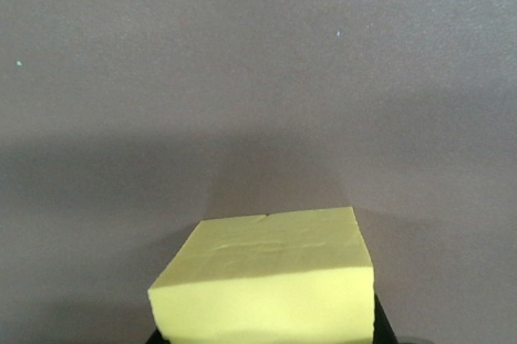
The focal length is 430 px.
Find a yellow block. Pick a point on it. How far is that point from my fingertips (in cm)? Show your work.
Where the fingertips would meet: at (278, 311), depth ≈ 16.4 cm
Yellow block: at (261, 302), depth ≈ 11.5 cm
Forward = object depth - fingertip depth = 11.5 - 16.4 = -4.9 cm
Right of the fingertips ≈ -0.1 cm
Down from the fingertips ≈ -2.0 cm
Distance = √(forward² + right² + down²) = √((-4.9)² + (-0.1)² + (-2.0)²) = 5.3 cm
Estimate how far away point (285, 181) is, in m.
0.172
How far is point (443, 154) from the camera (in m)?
0.170
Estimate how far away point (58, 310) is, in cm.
18.3
